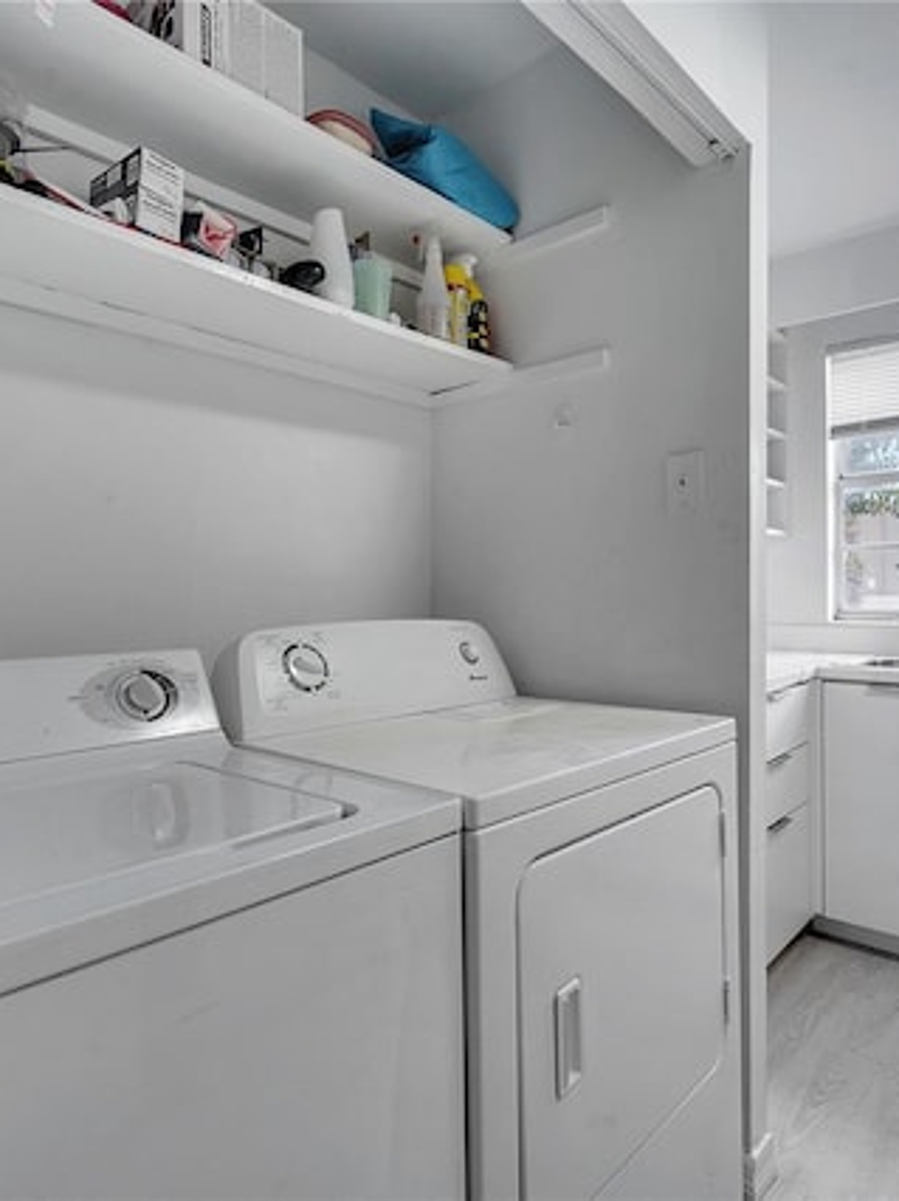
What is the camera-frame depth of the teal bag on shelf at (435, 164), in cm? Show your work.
Edges: (369, 121), (519, 207)
Physical size across the line of sight ~ 41.8 cm
Size in the image = sqrt((519 - 369)**2 + (207 - 121)**2) = 173 px
Focal length ~ 750 px
Depth = focal length * physical size / size in the image = 750 * 41.8 / 173 = 181.2 cm
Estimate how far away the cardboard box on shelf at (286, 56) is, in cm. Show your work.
Edges: (283, 17), (285, 110)
Physical size across the line of sight ~ 17.9 cm
Size in the image = sqrt((285 - 283)**2 + (110 - 17)**2) = 93 px
Depth = focal length * physical size / size in the image = 750 * 17.9 / 93 = 144.4 cm
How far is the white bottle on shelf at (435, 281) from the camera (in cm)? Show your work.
Edges: (434, 234), (434, 338)
Physical size across the line of sight ~ 25.4 cm
Size in the image = 338 - 234 = 104 px
Depth = focal length * physical size / size in the image = 750 * 25.4 / 104 = 183.2 cm
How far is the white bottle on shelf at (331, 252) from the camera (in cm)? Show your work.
Edges: (328, 207), (343, 307)
Physical size across the line of sight ~ 21.5 cm
Size in the image = sqrt((343 - 328)**2 + (307 - 207)**2) = 101 px
Depth = focal length * physical size / size in the image = 750 * 21.5 / 101 = 159.7 cm
